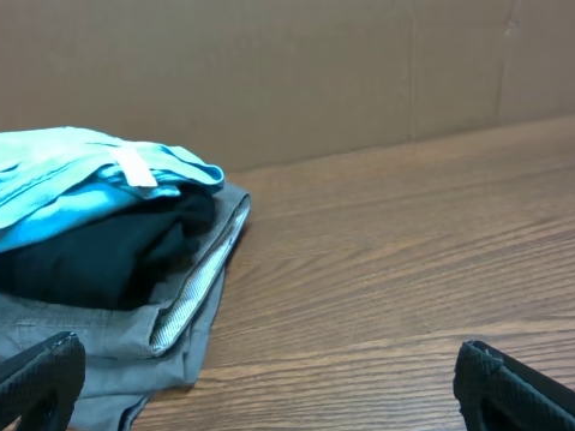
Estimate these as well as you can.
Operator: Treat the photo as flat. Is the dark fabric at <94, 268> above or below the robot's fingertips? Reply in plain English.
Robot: In the photo, the dark fabric at <94, 268> is above the robot's fingertips.
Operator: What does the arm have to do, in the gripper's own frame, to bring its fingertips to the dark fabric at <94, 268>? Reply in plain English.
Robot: The fingertips will meet the dark fabric at <94, 268> after a gripper-frame move of 0.120 metres left, 0.074 metres down and 0.148 metres forward.
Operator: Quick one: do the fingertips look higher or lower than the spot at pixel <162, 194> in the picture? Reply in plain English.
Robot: The fingertips are lower in the picture.
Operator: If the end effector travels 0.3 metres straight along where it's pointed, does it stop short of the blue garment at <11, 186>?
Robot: No
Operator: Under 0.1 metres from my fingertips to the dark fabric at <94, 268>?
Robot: No
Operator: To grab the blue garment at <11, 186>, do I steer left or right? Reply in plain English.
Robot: Horizontally, the blue garment at <11, 186> is offset from the gripper to the left.
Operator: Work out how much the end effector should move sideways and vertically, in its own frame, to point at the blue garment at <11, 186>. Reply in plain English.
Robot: To center the blue garment at <11, 186> on the tool axis, the gripper moves 0.175 metres left and 0.024 metres down.
